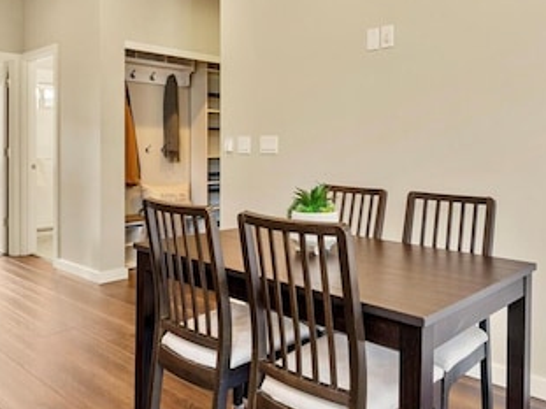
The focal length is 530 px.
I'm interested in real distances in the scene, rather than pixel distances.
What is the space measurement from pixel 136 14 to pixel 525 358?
4.02 metres

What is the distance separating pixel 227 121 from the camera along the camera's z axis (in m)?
3.82

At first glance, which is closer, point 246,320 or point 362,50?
point 246,320

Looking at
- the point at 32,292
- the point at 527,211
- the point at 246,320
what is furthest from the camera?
the point at 32,292

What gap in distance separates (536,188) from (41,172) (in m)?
5.09

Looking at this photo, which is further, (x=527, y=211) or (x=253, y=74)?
(x=253, y=74)

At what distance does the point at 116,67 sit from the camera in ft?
14.5

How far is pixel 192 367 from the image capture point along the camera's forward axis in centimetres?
182

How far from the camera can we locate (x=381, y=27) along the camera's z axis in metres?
2.83

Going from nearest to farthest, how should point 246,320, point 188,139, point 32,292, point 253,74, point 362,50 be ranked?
point 246,320 < point 362,50 < point 253,74 < point 32,292 < point 188,139

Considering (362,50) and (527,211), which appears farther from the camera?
(362,50)

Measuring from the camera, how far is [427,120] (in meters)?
2.68

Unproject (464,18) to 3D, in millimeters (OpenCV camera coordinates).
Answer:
(943, -918, 2501)

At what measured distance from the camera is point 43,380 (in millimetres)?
2726

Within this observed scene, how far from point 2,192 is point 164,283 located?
436 centimetres

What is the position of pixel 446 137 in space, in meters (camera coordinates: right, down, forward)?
(0.88, -0.34, 2.62)

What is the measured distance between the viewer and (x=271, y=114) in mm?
3499

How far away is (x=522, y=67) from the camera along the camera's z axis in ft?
7.64

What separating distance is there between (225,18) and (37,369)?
2494 millimetres

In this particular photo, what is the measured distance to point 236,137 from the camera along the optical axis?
3770 mm

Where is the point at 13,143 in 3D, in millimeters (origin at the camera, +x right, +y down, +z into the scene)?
(-2576, -634, 5445)

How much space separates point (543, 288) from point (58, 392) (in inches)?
88.5

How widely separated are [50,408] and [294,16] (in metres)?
2.47
